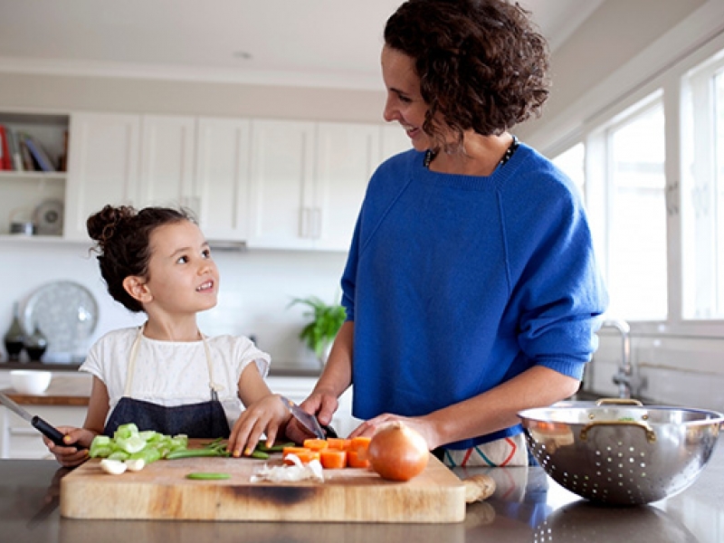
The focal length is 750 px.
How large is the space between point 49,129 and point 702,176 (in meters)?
3.92

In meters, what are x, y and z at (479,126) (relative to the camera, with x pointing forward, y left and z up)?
(1.21, -0.19, 0.23)

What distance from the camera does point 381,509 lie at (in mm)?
836

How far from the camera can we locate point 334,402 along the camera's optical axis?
135 cm

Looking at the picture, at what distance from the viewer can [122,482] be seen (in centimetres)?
83

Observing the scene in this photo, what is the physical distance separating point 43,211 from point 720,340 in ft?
12.9

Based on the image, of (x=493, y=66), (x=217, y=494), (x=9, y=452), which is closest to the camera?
(x=217, y=494)

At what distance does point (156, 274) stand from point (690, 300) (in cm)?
199

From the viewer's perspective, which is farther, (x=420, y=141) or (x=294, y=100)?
(x=294, y=100)

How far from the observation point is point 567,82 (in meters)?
3.86

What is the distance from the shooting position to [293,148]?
4.63 meters

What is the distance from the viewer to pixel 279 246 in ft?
15.0

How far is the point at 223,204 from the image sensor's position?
455 centimetres

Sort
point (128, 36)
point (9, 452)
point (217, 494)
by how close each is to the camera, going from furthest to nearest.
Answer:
point (128, 36) > point (9, 452) > point (217, 494)

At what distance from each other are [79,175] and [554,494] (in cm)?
409

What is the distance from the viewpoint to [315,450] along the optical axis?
1.01 metres

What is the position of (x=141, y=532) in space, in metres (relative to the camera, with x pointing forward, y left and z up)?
(0.77, 0.23, -0.27)

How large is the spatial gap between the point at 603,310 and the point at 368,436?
1.46 ft

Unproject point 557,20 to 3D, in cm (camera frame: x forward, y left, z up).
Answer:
(377, -98, 125)

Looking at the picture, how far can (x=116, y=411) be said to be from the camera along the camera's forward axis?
53.6 inches

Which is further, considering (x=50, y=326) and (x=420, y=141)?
(x=50, y=326)

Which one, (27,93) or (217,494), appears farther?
(27,93)

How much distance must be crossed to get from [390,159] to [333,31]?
8.96 ft
